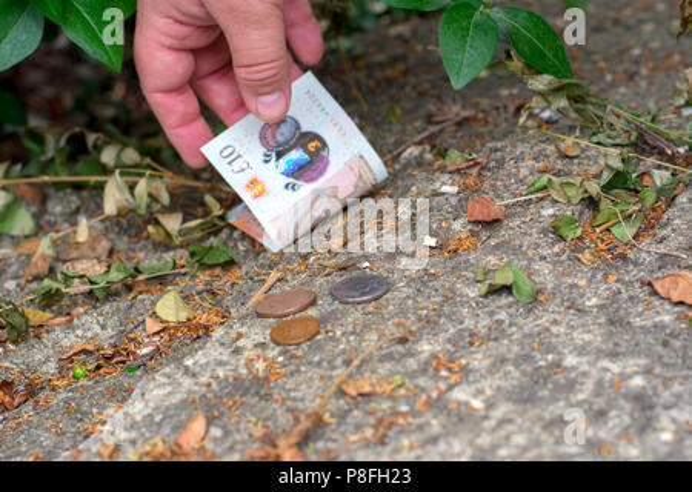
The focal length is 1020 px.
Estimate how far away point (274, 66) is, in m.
0.434
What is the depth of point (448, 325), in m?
0.391
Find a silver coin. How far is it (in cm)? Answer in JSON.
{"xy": [360, 288], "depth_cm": 41.6}
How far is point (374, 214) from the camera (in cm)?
47.1
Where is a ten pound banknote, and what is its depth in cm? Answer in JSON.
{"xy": [294, 166], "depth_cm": 48.3}
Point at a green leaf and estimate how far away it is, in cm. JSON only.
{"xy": [534, 40], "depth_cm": 44.6}
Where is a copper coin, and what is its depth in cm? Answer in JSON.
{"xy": [285, 303], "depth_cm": 41.8}
